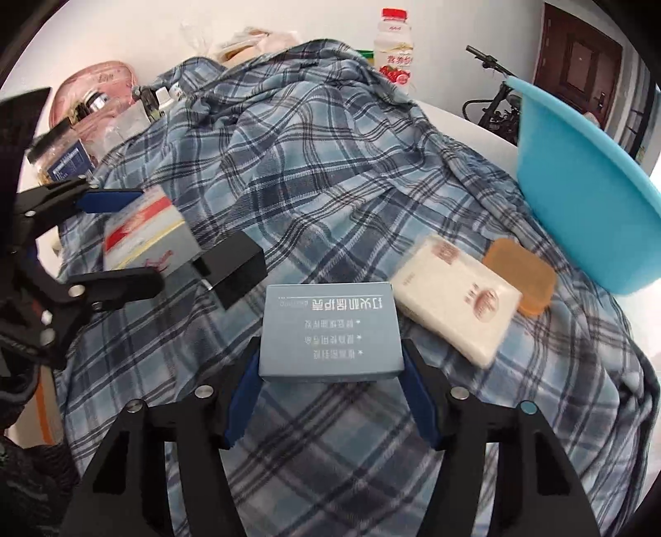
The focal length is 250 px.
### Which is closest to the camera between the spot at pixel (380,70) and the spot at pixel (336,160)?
spot at pixel (336,160)

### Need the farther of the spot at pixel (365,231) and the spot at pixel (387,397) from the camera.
spot at pixel (365,231)

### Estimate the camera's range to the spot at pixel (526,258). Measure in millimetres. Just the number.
143

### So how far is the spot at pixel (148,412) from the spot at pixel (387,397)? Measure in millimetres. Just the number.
113

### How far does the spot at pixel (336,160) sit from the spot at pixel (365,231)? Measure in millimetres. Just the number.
89

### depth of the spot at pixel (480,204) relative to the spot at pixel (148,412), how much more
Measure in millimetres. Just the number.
150

